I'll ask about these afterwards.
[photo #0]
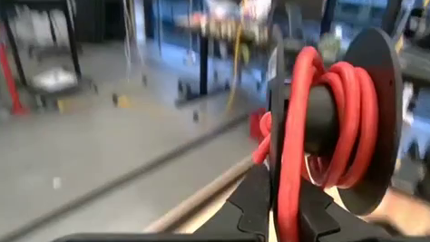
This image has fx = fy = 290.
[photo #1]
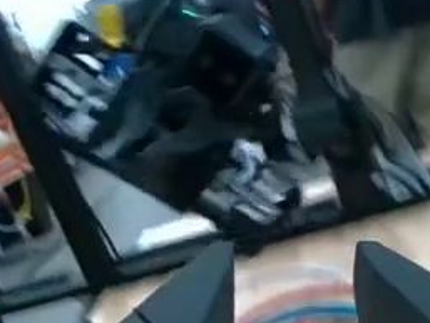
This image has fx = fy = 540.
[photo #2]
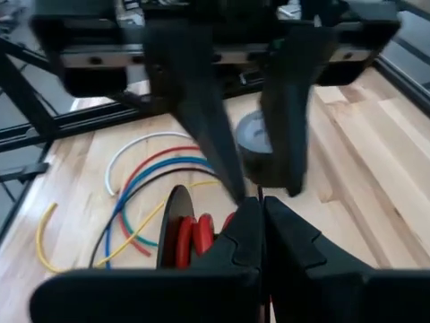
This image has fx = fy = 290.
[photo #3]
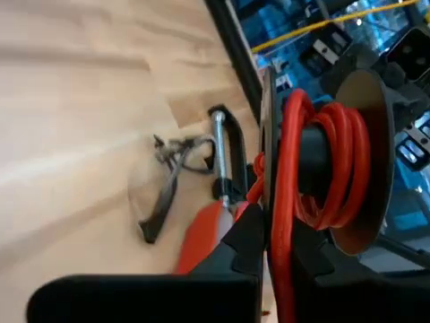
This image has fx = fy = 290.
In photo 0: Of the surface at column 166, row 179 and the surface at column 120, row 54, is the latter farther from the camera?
Yes
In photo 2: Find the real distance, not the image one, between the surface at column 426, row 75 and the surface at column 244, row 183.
Approx. 2.22 m
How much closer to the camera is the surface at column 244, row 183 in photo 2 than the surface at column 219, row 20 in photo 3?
0.45 m
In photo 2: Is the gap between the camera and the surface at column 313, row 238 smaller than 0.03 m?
No
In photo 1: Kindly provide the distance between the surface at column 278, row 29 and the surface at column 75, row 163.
Approx. 0.30 m
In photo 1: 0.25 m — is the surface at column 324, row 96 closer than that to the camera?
No
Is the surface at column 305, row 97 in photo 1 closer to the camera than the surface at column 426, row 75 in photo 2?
Yes
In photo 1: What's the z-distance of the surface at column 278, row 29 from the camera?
Approx. 0.59 m
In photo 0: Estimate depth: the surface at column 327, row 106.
Approx. 0.10 m
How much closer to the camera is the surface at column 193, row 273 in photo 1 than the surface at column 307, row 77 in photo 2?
0.05 m
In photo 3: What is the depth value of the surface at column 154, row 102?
Approx. 0.32 m
